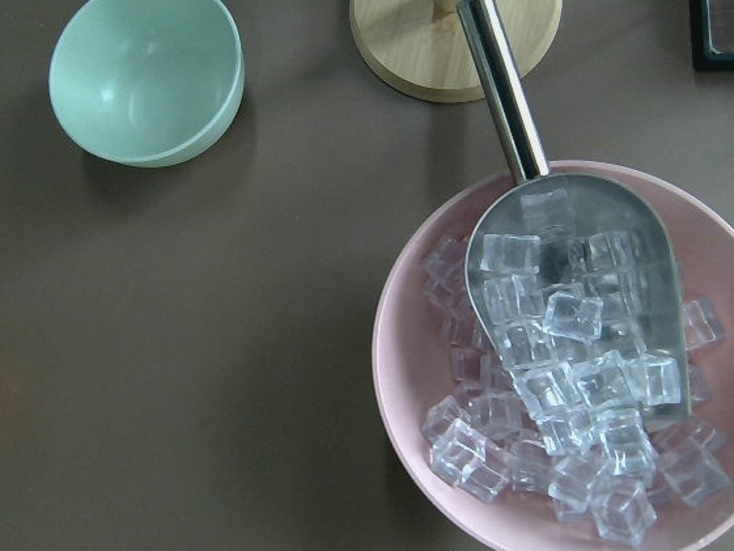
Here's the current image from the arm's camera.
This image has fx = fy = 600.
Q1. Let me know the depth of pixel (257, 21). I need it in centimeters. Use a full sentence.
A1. The z-distance from the camera to pixel (257, 21) is 45.8 cm.

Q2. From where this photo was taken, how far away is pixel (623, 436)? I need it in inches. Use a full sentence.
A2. The camera sees pixel (623, 436) at a depth of 11.6 in.

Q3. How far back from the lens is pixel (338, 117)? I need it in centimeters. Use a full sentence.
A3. Pixel (338, 117) has a depth from the camera of 43.6 cm.

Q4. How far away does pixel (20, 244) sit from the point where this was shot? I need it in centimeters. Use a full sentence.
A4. From the viewpoint of this photo, pixel (20, 244) is 45.2 cm away.

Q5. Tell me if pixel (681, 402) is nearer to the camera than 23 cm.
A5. no

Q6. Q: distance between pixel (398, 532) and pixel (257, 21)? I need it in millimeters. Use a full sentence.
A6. The vector from pixel (398, 532) to pixel (257, 21) has a length of 378 mm.

